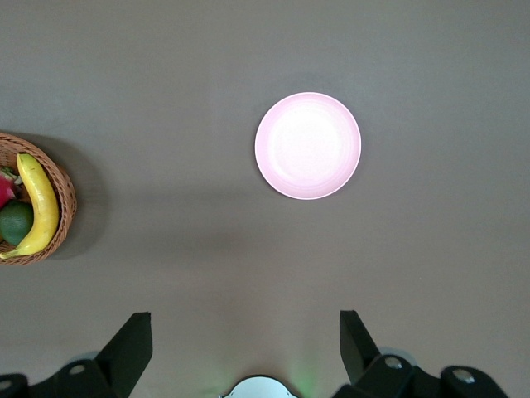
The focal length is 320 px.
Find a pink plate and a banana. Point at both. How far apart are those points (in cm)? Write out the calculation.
Pink plate: pixel (308, 137), depth: about 60.6 cm
Banana: pixel (36, 182), depth: about 56.3 cm
Offset across the image: about 49.6 cm
Depth offset = 60.6 - 56.3 = 4.3 cm
Distance = sqrt(offset across the image^2 + depth offset^2) = sqrt(49.6^2 + 4.3^2) = 49.8 cm
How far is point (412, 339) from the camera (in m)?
0.693
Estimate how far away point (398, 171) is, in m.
0.624
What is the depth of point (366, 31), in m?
0.577
